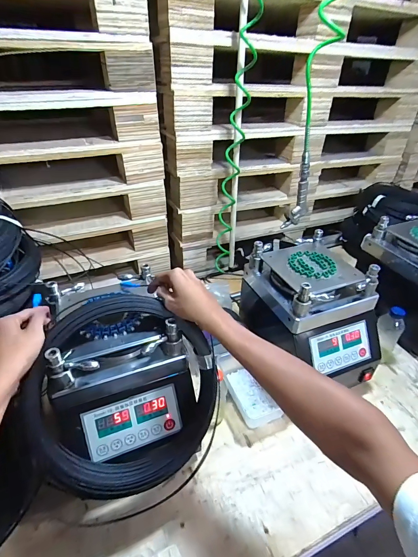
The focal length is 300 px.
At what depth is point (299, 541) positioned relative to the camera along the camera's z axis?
1.656 ft

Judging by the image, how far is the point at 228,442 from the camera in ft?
2.059

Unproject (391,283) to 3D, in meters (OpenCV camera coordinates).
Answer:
(0.531, 0.014, 0.888)

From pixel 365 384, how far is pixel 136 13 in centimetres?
108.5

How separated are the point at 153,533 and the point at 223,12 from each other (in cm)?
118.5

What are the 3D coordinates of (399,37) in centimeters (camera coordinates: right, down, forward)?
(75.9, -96.1, 121.1)

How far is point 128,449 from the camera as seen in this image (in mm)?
500

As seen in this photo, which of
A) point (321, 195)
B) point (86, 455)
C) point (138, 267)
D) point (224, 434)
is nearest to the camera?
point (86, 455)

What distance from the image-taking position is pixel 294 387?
378mm

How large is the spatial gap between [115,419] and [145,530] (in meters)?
0.204

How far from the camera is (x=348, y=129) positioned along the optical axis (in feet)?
3.775

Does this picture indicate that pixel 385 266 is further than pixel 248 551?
Yes

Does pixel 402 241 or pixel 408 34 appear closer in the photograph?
pixel 402 241

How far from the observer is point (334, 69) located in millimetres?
1025

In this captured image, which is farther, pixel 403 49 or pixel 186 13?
pixel 403 49

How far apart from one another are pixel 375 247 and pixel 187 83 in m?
0.726

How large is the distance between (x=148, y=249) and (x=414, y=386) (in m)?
0.878

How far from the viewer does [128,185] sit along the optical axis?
0.943 m

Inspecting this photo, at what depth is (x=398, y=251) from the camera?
32.69 inches

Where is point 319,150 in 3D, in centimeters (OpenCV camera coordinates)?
(42.5, -49.3, 117.2)

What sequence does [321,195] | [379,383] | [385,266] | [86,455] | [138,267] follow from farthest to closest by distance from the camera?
1. [321,195]
2. [138,267]
3. [385,266]
4. [379,383]
5. [86,455]

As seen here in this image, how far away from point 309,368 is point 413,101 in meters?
1.481

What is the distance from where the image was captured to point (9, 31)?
2.263ft
